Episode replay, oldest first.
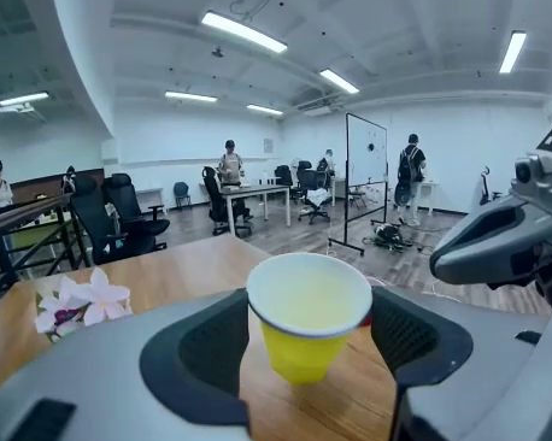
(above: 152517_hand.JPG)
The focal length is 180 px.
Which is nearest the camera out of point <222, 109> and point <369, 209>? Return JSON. {"result": "point <369, 209>"}
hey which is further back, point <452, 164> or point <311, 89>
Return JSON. {"result": "point <311, 89>"}
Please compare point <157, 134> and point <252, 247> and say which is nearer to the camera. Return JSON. {"result": "point <252, 247>"}
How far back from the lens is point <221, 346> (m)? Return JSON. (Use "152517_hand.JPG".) {"result_m": 0.07}
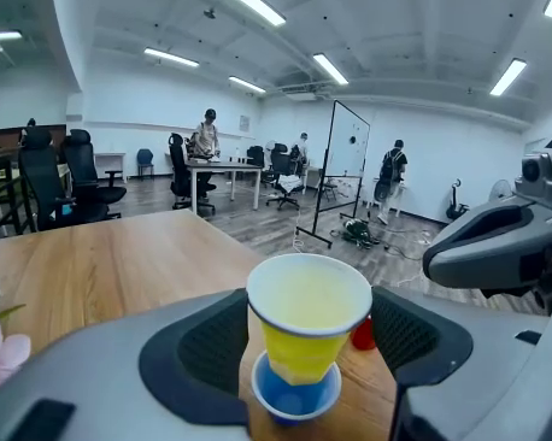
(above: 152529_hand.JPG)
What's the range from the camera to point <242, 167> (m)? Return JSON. {"result_m": 2.76}
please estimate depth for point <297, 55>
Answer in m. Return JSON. {"result_m": 3.26}
